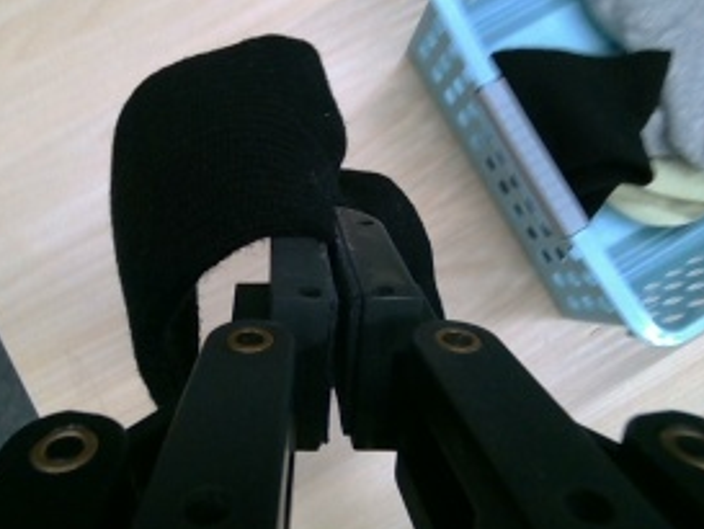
(1) Is the spot at pixel 630,107 less than 14 centimeters from the camera? True or false?
Solution: false
(2) Is the spot at pixel 560,326 nearer than 73 centimeters to the camera or not? True or false?
Solution: true
(3) Farther one, the spot at pixel 215,359 or the spot at pixel 19,403? Tell me briefly.
Solution: Farther: the spot at pixel 19,403
(4) Which is further into the scene, the spot at pixel 217,295 or the spot at pixel 346,347? Tell me briefly.
Solution: The spot at pixel 217,295 sits farther back.
